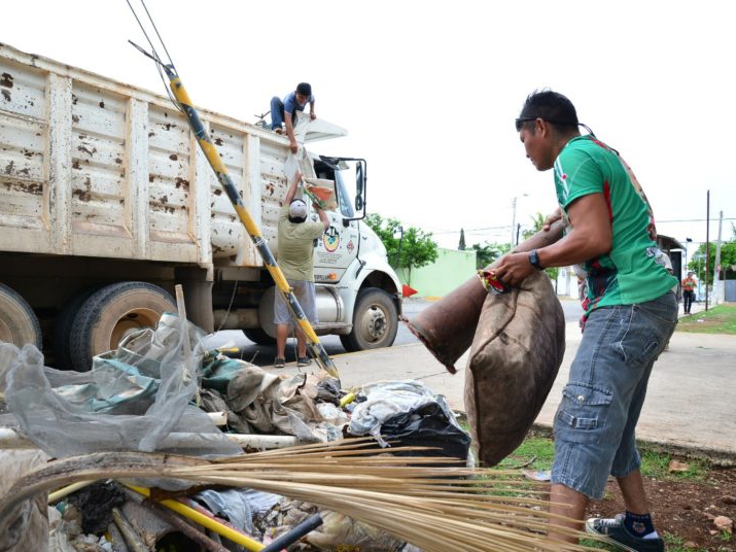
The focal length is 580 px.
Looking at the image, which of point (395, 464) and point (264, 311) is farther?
point (264, 311)

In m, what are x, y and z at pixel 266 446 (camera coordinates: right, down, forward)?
(-0.38, 0.63, 2.17)

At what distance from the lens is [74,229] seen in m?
4.90

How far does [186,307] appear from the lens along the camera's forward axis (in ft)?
19.7

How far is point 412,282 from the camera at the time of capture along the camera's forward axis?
3381 cm

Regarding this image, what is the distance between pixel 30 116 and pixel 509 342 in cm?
444

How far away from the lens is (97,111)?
200 inches

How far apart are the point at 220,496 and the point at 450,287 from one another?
3554cm

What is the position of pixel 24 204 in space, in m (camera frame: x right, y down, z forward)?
(-2.71, -0.56, 4.58)

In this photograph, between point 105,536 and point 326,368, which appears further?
point 326,368

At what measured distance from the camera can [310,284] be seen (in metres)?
6.75

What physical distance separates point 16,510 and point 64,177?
13.5 feet

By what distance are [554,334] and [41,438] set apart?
1.63 metres

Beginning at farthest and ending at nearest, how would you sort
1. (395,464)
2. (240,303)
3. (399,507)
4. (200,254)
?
1. (240,303)
2. (200,254)
3. (395,464)
4. (399,507)

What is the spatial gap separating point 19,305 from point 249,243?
2.49 metres

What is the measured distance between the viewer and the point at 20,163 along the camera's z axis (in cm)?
456

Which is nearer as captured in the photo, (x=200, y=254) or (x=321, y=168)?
(x=200, y=254)

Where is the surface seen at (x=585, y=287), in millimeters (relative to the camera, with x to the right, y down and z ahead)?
(821, 45, 2222)

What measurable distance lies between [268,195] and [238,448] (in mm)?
5329

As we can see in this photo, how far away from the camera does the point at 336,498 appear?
40.5 inches

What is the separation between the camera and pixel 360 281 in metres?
8.08

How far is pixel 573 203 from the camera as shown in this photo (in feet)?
6.49

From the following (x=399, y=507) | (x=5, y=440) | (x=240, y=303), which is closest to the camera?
(x=399, y=507)
